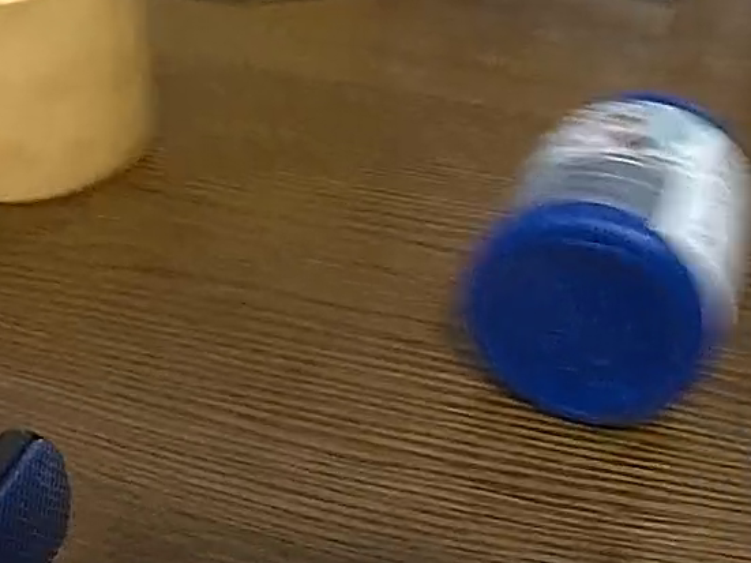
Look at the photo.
- Which is bigger in real life, the blue-capped jar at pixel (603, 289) or the yellow mug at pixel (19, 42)?
Options: the yellow mug | the blue-capped jar
- the yellow mug
- The blue-capped jar is the target. Which way does the yellow mug have to move in the image to reach it, right or left?
Options: left | right
- right
- The blue-capped jar is the goal: which vertical direction on screen gets the yellow mug there?
Options: up | down
- down
